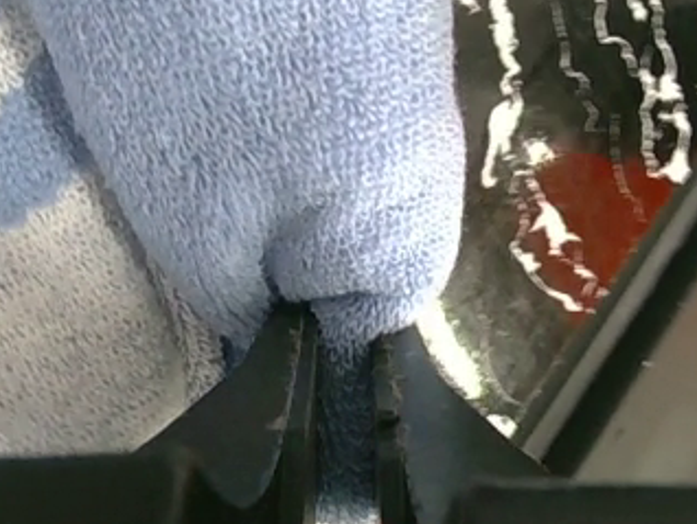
shallower of the spot at pixel (215,36) and the spot at pixel (619,255) = The spot at pixel (215,36)
more distant: the spot at pixel (211,454) or the spot at pixel (351,29) = The spot at pixel (351,29)
the spot at pixel (632,60) or the spot at pixel (658,386) farther away = The spot at pixel (658,386)
distance from the spot at pixel (215,36) to the spot at pixel (353,82) = 0.8 inches
the spot at pixel (353,82) distance to camera = 4.5 inches
Euclidean the spot at pixel (632,60)–the spot at pixel (619,255) = 2.3 inches
